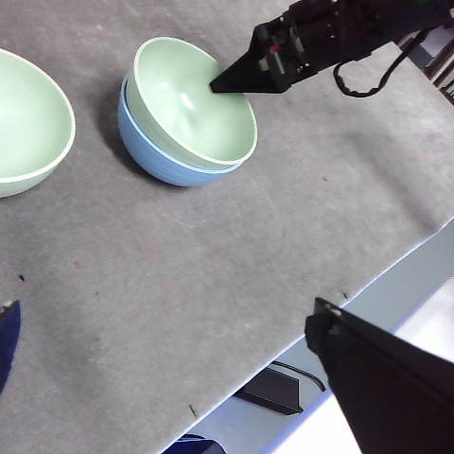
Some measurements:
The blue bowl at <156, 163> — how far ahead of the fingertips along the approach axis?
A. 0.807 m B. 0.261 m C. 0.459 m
B
